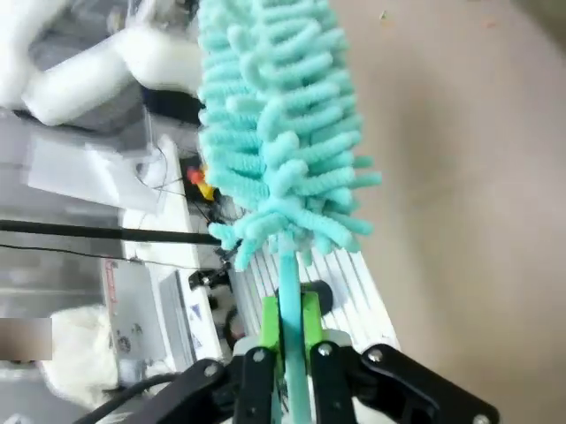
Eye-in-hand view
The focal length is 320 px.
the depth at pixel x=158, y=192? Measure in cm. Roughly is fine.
Its depth is about 105 cm.
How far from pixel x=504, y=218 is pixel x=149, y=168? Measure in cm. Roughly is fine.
approx 112 cm
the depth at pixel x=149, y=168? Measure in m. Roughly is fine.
It's about 1.12 m away.
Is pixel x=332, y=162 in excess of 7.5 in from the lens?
No
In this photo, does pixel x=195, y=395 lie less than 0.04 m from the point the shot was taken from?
No
